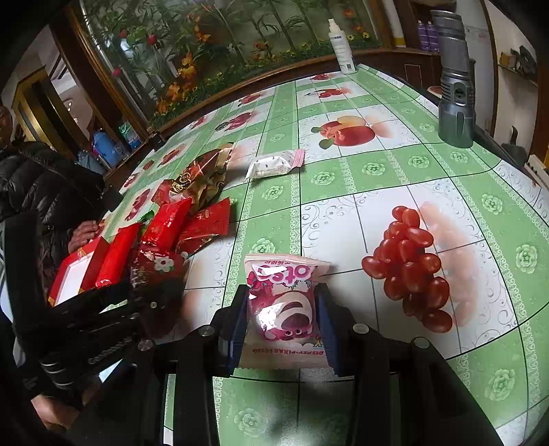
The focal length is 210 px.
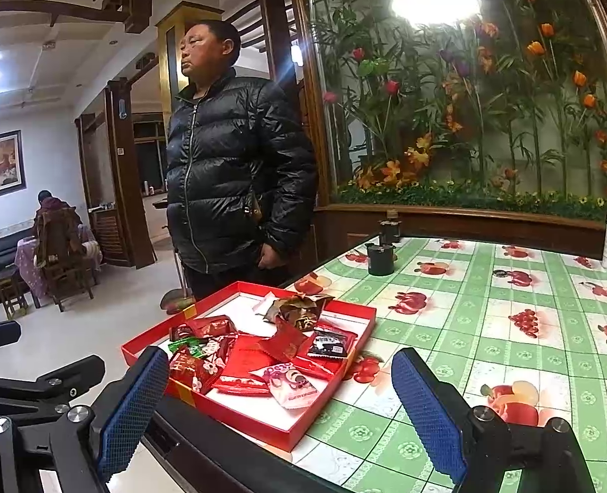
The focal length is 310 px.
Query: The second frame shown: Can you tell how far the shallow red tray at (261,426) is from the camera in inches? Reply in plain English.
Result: 9.3 inches from the camera.
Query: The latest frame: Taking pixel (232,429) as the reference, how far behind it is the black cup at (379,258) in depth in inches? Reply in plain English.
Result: I'd say 15.0 inches.
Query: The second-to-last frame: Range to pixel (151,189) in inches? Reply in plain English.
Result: Looks like 14.7 inches.
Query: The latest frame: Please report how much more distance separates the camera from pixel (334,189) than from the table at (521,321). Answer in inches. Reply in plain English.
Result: About 55.9 inches.
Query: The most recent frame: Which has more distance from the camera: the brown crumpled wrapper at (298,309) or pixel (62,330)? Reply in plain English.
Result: Pixel (62,330), it's more distant.
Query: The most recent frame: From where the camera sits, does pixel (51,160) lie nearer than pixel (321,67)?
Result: No
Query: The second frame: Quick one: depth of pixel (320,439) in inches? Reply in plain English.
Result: Looks like 9.7 inches.
